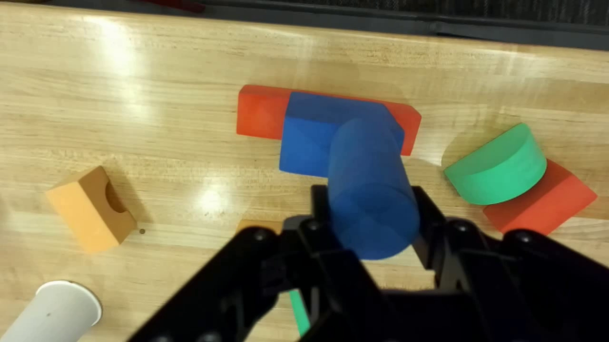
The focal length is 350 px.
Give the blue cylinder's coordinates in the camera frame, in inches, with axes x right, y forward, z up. 1.1, 5.5, -0.5
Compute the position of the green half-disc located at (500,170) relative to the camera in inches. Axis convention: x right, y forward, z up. 6.4, 11.5, 0.0
